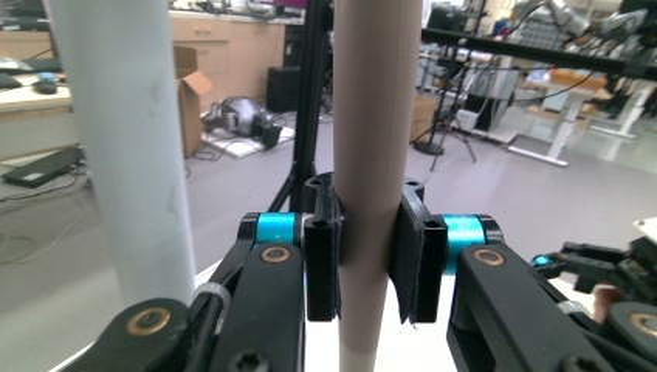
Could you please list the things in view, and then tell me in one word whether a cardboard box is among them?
Yes
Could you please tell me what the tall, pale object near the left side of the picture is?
A whitish cylindrical tube or post
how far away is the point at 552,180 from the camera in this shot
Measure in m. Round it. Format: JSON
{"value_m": 2.7}
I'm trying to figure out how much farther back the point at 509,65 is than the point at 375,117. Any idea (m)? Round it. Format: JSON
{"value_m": 3.3}
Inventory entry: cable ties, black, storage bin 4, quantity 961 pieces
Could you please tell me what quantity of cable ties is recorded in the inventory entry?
961 pieces
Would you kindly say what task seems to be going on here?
Gripping an upright pole
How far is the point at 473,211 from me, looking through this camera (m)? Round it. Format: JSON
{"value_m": 2.1}
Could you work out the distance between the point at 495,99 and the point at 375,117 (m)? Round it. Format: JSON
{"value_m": 3.7}
